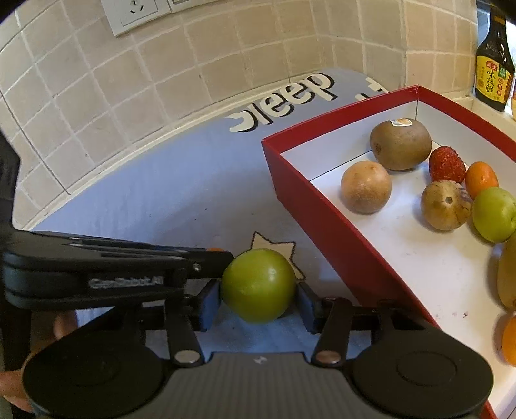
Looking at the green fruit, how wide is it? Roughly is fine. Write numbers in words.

Four centimetres.

